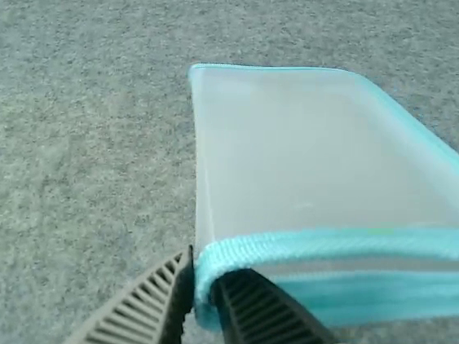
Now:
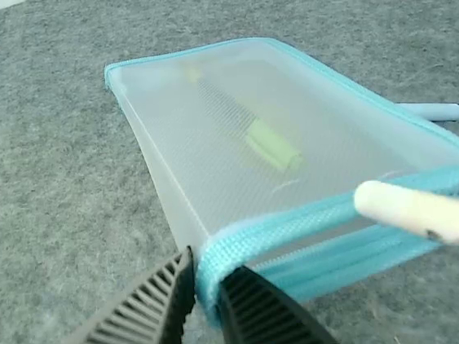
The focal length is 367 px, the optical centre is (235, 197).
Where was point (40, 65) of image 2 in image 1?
[156, 46]
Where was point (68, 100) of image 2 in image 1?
[177, 85]
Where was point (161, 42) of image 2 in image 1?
[273, 49]
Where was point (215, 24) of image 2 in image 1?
[328, 43]
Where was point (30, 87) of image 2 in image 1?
[144, 64]
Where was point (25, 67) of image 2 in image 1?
[142, 44]
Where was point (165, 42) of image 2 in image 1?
[276, 50]
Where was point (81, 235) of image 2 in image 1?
[171, 214]
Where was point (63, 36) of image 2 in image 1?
[181, 23]
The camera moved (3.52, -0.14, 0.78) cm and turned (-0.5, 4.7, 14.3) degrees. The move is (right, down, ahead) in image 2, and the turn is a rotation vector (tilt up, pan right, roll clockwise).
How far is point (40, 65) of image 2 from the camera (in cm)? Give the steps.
Match in image 1: (156, 46)
Lens distortion: small
With the camera's turn undone = (156, 46) rotated by (0.5, -4.7, -14.3) degrees = (87, 67)
Parallax in x = 87 − 40 = 47 px
Pixels from centre = 87 − 235 = -148 px
Depth = (focal length × move right − pixels from centre × move ahead) / parallax = (367 × 3.52 − (-148) × 0.78) / 47 = (1291.84 − (-115.44)) / 47 = 1407.28 / 47 = 29.9 cm
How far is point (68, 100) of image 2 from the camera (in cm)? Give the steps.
Match in image 1: (177, 85)
Lens distortion: small
With the camera's turn undone = (177, 85) rotated by (0.5, -4.7, -14.3) degrees = (119, 101)
Parallax in x = 119 − 68 = 51 px
Pixels from centre = 119 − 235 = -116 px
Depth = (focal length × move right − pixels from centre × move ahead) / parallax = (367 × 3.52 − (-116) × 0.78) / 51 = (1291.84 − (-90.48)) / 51 = 1382.32 / 51 = 27.1 cm
